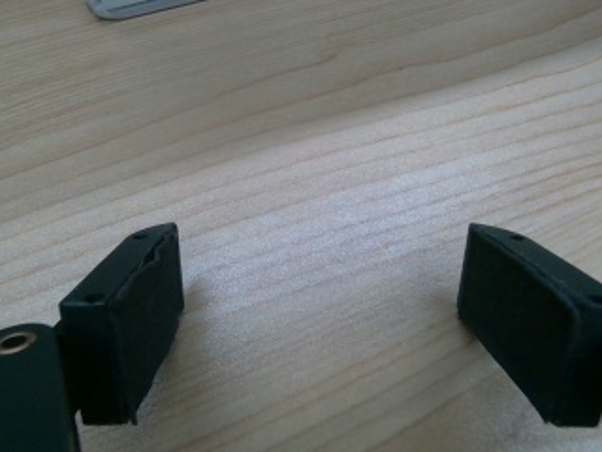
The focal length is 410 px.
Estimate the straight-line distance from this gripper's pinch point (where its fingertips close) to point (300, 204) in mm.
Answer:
16

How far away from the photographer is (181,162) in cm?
12.7

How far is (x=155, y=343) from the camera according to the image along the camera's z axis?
0.243 ft

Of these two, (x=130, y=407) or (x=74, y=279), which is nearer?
(x=130, y=407)

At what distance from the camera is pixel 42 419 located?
0.04 metres

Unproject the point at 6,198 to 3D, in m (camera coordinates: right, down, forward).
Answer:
(-0.089, -0.008, 0.118)

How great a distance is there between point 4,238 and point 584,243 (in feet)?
0.54

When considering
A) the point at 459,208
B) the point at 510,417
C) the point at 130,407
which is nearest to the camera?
the point at 130,407

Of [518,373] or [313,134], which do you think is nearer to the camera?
[518,373]

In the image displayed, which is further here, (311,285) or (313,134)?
(313,134)

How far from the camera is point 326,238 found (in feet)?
0.38

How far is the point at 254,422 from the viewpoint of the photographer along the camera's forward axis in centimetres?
9.2

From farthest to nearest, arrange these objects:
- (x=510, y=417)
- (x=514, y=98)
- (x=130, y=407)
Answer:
(x=514, y=98) → (x=510, y=417) → (x=130, y=407)

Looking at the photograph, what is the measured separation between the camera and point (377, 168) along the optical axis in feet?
0.42

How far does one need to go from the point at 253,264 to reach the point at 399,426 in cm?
5.3

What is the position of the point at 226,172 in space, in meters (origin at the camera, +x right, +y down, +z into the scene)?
(-0.023, -0.017, 0.126)

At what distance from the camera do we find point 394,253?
0.376 ft

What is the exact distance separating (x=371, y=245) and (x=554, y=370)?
0.06 m

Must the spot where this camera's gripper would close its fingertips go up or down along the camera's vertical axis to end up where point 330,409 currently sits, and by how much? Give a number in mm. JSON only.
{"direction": "down", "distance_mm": 35}

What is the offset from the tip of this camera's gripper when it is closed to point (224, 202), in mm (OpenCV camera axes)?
(-26, -15, 6)

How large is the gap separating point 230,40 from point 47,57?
0.07 meters

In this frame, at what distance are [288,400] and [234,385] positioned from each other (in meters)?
0.01

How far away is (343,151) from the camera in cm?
13.1

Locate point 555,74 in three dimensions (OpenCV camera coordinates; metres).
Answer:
(0.093, -0.055, 0.153)

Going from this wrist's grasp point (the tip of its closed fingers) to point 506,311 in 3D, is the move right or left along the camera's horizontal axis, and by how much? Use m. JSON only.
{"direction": "right", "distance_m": 0.035}

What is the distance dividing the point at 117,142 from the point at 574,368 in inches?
5.14

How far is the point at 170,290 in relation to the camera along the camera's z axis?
3.26 inches
